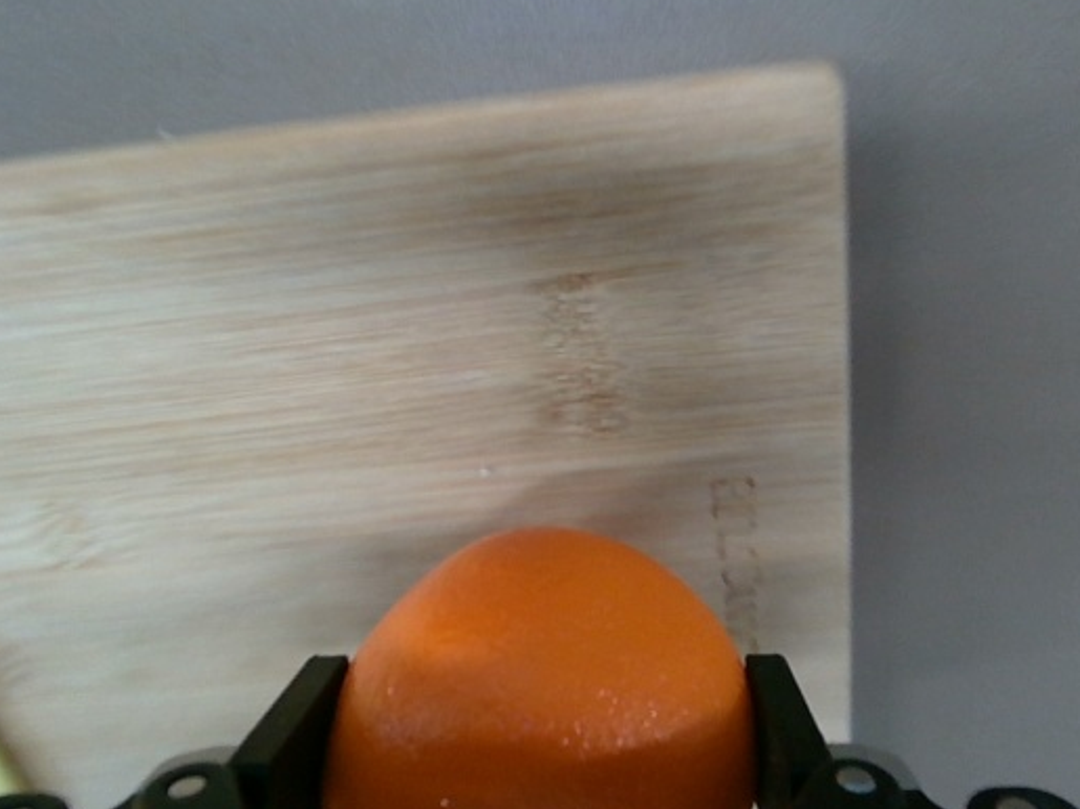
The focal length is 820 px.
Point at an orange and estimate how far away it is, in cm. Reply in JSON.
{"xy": [542, 715], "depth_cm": 12.0}
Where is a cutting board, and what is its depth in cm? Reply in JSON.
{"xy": [244, 369], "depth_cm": 17.1}
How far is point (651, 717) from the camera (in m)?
0.123
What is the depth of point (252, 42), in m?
0.160
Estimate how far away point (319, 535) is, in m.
0.186
